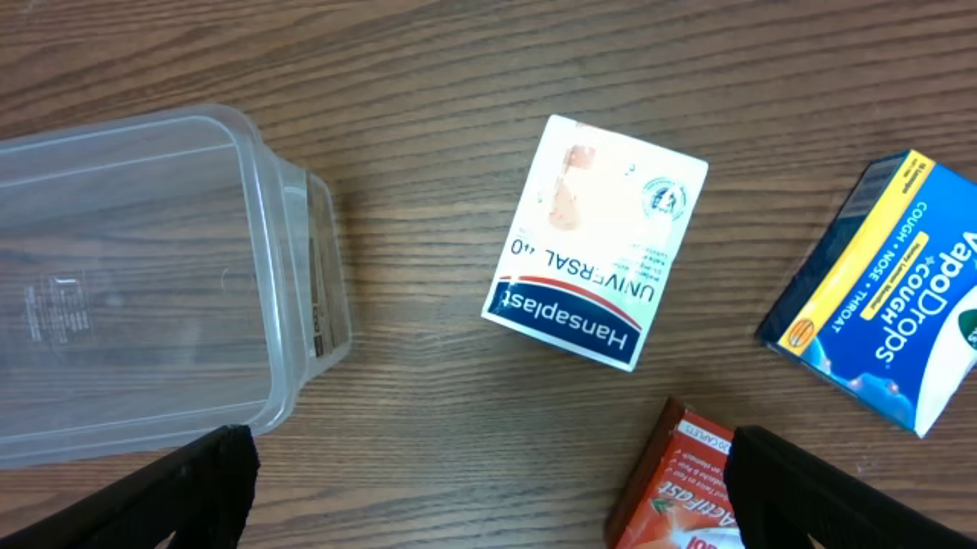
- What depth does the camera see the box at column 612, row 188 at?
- Estimated at 24 cm.
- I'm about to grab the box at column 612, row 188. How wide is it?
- It measures about 8 cm.
